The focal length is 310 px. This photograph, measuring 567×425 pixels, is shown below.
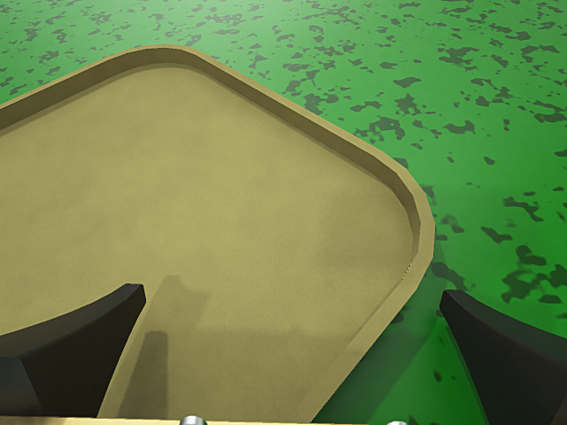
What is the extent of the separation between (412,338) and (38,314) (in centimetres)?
13.0

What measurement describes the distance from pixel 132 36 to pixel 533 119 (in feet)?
0.895

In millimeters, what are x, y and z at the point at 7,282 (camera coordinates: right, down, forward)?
(-106, 27, 118)

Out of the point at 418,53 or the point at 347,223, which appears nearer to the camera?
the point at 347,223

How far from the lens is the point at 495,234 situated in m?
0.119

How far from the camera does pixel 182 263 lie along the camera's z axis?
0.118 m

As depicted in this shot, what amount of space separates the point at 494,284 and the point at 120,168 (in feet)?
0.546

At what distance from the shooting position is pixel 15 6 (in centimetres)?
29.1

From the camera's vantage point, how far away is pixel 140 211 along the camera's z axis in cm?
13.4

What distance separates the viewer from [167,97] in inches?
7.17

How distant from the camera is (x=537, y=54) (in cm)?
18.7

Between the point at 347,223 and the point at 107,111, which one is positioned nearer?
the point at 347,223

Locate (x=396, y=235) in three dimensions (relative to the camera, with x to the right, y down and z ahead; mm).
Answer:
(44, 9, 118)

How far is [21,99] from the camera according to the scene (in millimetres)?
174

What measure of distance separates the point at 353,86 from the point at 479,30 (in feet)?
0.354

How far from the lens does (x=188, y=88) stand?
18.7cm
